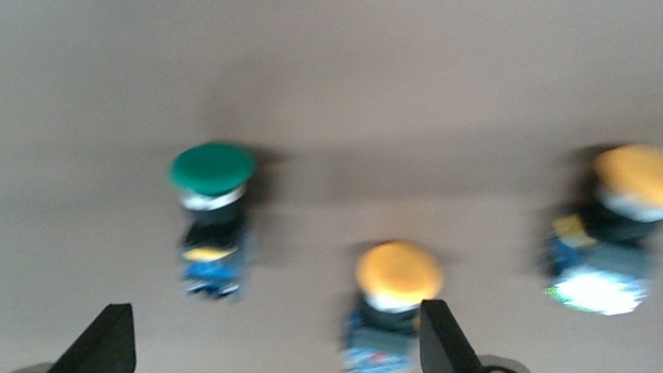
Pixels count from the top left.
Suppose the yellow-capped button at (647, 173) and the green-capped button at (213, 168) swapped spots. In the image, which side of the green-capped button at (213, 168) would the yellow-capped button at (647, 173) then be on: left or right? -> left
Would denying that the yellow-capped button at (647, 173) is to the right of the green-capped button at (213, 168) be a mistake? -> yes
